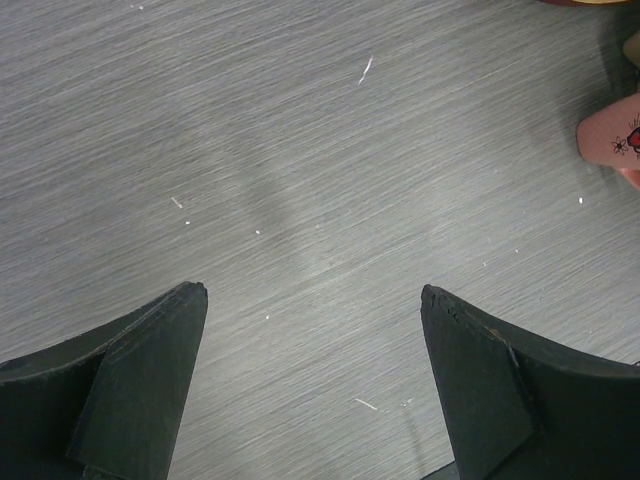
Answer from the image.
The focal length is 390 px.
Q: Which is the closer of the two, point (302, 339) or point (485, 431)?
A: Point (485, 431).
Q: What distance separates point (209, 258) from point (302, 339)?
A: 106 mm.
Q: Which object lies further away from the lens, point (209, 258) or point (515, 403)?
A: Point (209, 258).
Q: Which would the camera see as farther away: point (492, 193) or point (548, 374)?
A: Point (492, 193).
Q: If I'm looking through this camera, how far away is point (28, 189)?
A: 288 mm.
